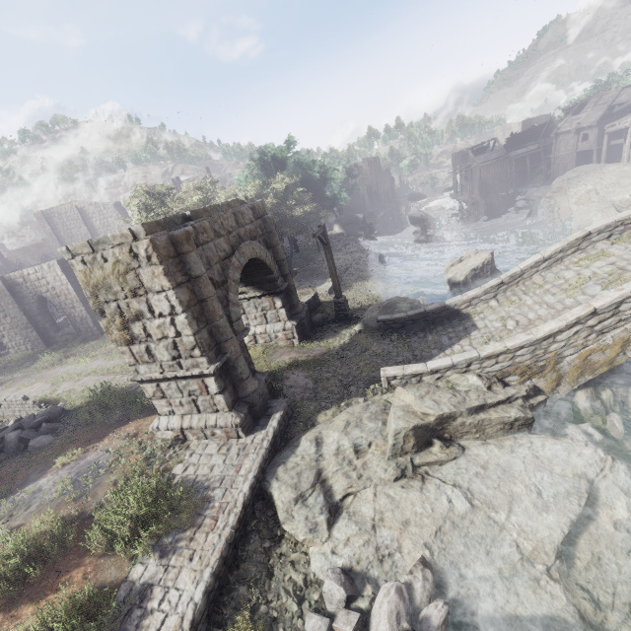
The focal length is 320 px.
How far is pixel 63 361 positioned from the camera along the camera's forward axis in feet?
65.5

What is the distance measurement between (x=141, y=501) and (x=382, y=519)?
5144 mm

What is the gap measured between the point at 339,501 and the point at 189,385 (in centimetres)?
487

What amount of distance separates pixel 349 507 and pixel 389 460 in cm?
144

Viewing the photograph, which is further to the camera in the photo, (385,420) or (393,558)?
(385,420)

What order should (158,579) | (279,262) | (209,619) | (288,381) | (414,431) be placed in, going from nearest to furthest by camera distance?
(209,619) < (158,579) < (414,431) < (288,381) < (279,262)

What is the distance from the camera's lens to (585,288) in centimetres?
937

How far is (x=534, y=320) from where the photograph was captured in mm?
9695

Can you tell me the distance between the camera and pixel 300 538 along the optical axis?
21.5ft

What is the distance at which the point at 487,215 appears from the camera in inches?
1775

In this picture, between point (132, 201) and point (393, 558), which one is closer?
point (393, 558)

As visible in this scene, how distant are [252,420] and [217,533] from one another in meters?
3.24

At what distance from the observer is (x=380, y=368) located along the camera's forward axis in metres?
10.6

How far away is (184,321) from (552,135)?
56.1 metres

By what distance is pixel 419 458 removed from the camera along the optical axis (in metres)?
7.72

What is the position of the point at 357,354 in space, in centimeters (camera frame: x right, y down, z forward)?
(164, 152, 1233)

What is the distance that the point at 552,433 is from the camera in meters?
8.55

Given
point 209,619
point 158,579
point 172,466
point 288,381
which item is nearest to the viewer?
point 209,619

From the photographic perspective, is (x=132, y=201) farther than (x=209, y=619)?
Yes

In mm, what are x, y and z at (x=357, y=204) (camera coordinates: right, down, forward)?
(9496, -25137, 71500)

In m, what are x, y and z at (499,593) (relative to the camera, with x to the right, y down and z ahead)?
(3.31, 5.00, 5.68)

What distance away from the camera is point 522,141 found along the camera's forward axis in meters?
62.2

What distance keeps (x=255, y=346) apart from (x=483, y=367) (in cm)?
924
